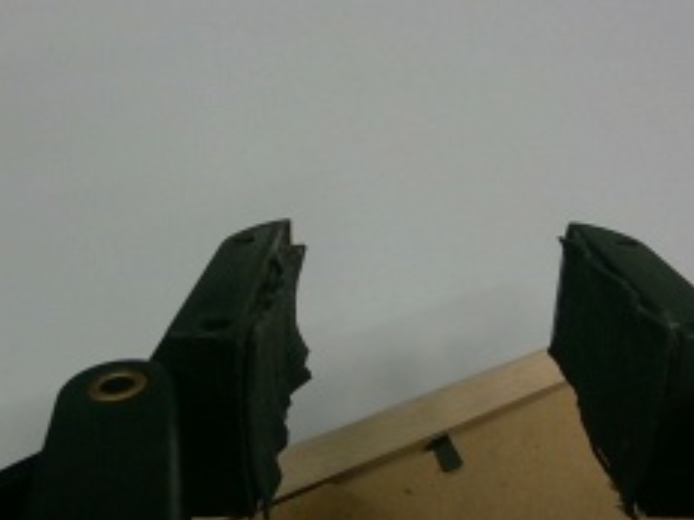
the spot at pixel (530,416) depth (inches):
6.9
closer one (the spot at pixel (1,153), the spot at pixel (198,345)):
spot at pixel (198,345)
measured depth of the spot at pixel (662,324) (inches):
3.0
the spot at pixel (43,381) vs the spot at pixel (638,165) farther:
spot at pixel (638,165)
depth of the spot at pixel (605,76) (inches):
10.5
